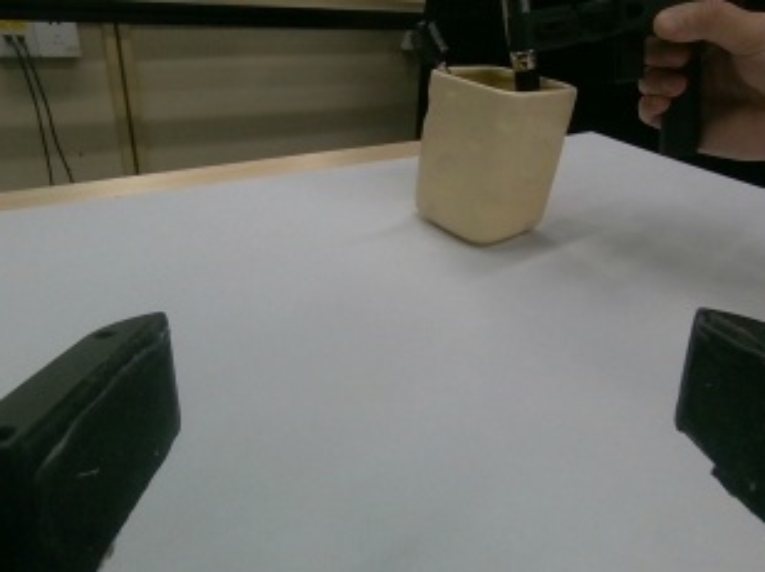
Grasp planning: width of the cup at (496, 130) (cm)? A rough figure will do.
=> about 10 centimeters
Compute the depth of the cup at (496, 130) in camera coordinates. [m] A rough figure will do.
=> about 0.34 meters
